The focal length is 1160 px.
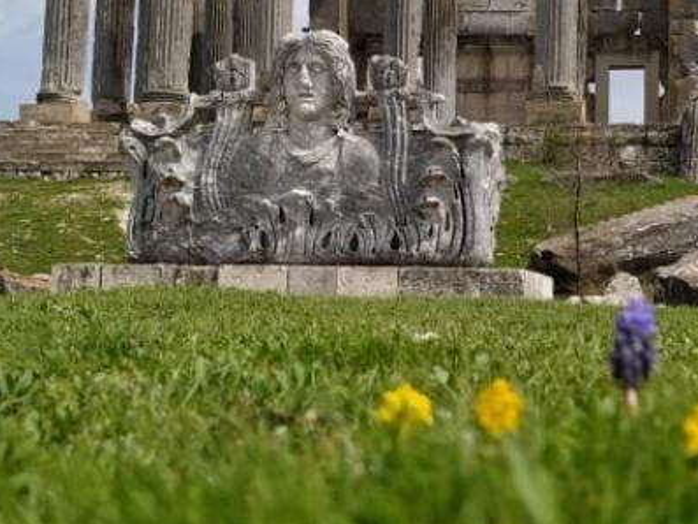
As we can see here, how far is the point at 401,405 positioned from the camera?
2.21 m

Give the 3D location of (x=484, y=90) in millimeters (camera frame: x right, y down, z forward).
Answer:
(4561, -5796, 38820)

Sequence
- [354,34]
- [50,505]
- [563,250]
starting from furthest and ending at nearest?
1. [354,34]
2. [563,250]
3. [50,505]

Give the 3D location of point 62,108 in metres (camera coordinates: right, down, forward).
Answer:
(-7.30, -3.98, 30.68)

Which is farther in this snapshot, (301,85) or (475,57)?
(475,57)

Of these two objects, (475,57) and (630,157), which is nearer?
(630,157)

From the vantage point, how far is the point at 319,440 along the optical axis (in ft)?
9.46

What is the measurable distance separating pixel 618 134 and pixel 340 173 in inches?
557

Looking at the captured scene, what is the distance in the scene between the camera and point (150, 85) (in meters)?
31.2

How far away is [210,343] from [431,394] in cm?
213

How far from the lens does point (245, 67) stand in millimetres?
14535

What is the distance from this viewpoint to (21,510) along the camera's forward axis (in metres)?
2.06

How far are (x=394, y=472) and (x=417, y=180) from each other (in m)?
11.7

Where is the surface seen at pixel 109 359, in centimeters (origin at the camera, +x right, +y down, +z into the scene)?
(-100, 41, 513)

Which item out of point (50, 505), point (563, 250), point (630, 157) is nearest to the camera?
point (50, 505)

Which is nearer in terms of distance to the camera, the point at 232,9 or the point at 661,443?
the point at 661,443

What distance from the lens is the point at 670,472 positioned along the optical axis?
1.75 metres

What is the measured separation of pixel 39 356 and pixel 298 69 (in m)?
9.00

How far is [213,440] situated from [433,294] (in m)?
10.0

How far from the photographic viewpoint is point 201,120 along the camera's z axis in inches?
588

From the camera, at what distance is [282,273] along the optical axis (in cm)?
1383

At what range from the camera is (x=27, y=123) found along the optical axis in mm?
29771

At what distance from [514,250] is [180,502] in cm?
1718
